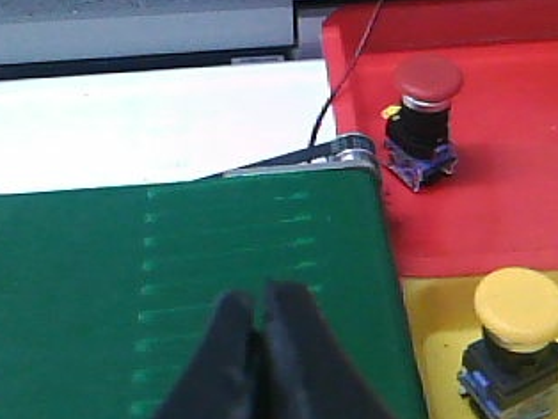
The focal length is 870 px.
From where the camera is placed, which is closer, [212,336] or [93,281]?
[212,336]

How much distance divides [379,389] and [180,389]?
10.56 inches

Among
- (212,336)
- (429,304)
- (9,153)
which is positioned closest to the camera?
(212,336)

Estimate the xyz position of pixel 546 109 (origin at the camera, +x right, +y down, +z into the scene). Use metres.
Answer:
(0.173, -0.065, 0.564)

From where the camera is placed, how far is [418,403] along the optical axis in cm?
34.5

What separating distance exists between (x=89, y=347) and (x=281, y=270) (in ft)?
0.291

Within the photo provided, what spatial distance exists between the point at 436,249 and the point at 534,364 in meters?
0.117

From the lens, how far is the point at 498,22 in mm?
603

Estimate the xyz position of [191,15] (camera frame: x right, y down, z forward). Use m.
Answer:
(-0.062, -0.136, 0.600)

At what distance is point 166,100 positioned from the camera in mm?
600

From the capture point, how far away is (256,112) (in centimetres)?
58.5

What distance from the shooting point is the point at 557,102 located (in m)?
0.568

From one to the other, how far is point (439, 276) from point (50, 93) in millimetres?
319

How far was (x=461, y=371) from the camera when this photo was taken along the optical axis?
1.353 ft

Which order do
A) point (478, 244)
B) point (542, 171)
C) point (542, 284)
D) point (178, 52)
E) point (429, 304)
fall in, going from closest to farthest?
point (542, 284) < point (429, 304) < point (478, 244) < point (542, 171) < point (178, 52)

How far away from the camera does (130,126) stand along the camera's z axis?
0.581 m

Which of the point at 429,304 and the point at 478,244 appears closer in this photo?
the point at 429,304

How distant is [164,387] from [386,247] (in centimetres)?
11.7

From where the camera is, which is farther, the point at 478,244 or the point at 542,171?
the point at 542,171

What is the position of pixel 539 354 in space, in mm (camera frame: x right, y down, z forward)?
(109, 60, 375)

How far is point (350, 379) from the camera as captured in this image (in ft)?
0.303

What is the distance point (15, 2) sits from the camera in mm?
574

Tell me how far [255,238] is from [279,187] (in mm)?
35
